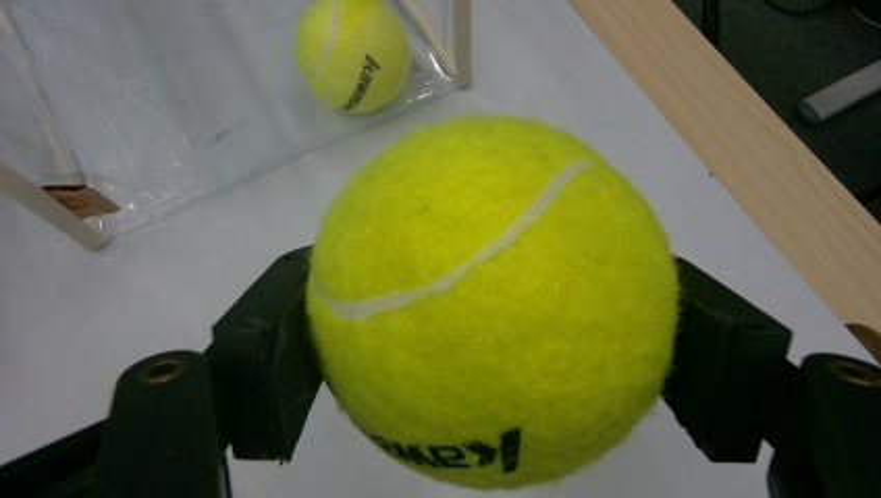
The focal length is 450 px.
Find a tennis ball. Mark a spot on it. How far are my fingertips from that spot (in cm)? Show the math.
Where the fingertips would meet: at (475, 274), depth ~ 11.2 cm
Tennis ball: at (493, 289), depth ~ 6.0 cm
Ahead = object depth - fingertip depth = 6.0 - 11.2 = -5.2 cm
Right of the fingertips ~ -0.2 cm
Down from the fingertips ~ -0.1 cm
Straight-line distance = sqrt(ahead**2 + right**2 + down**2) = sqrt((-5.2)**2 + (-0.2)**2 + (-0.1)**2) = 5.2 cm
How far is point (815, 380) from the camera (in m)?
0.061
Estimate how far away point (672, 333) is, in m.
0.070
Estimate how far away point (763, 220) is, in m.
0.305
